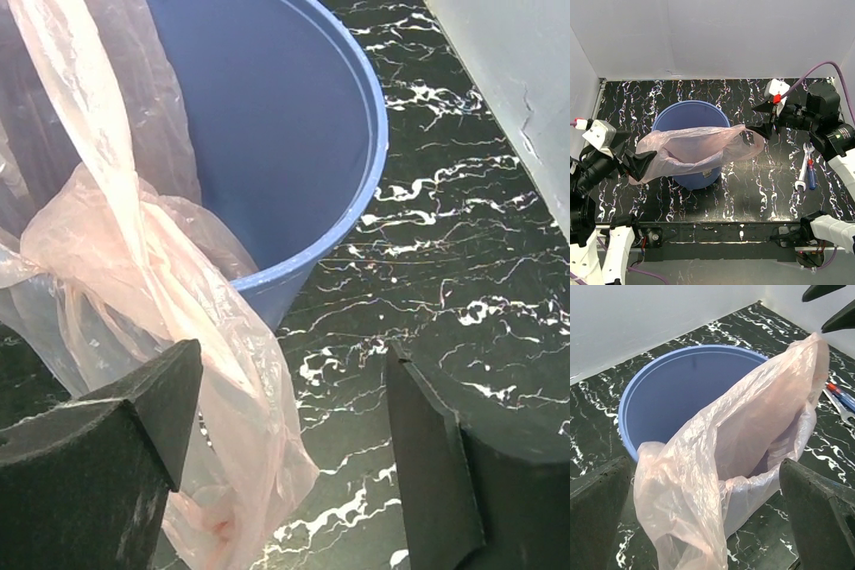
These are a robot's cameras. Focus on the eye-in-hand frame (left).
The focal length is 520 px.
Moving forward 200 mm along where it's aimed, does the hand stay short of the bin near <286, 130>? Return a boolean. True
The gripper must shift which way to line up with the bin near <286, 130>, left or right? Left.
